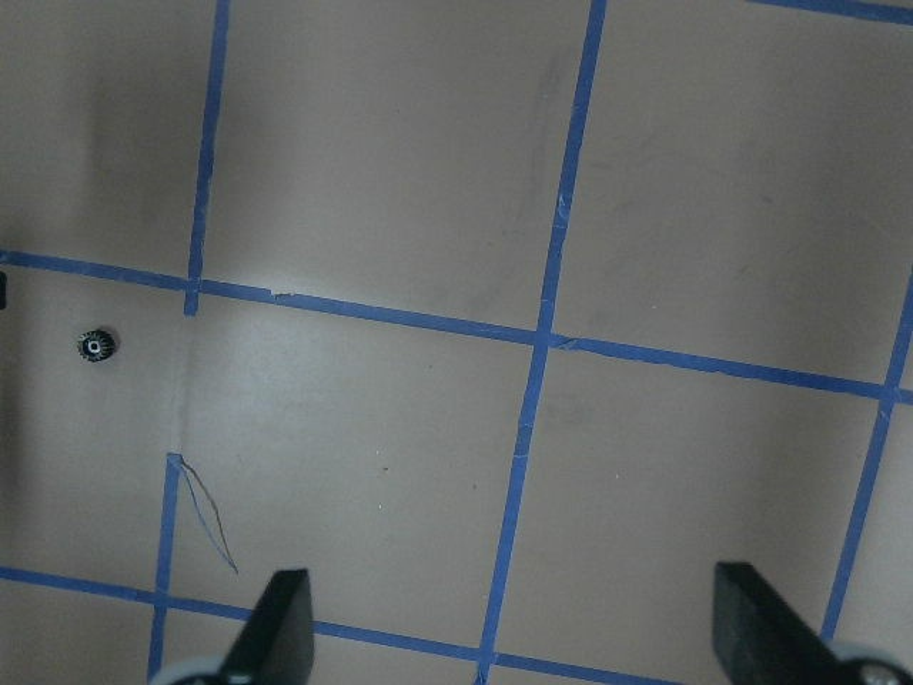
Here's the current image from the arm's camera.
Sideways move to line up with the small black bearing gear, please.
1: right 0.273 metres
2: left 0.273 metres
2: left 0.273 metres
How much does the wrist need to advance for the fingertips to be even with the small black bearing gear?
1: 1.344 metres
2: 0.311 metres
3: 0.507 metres
4: 0.825 metres
2: 0.311 metres
To aim straight at the small black bearing gear, how far up or down in the gripper's own frame should the gripper travel?
1: up 0.024 metres
2: down 0.024 metres
1: up 0.024 metres
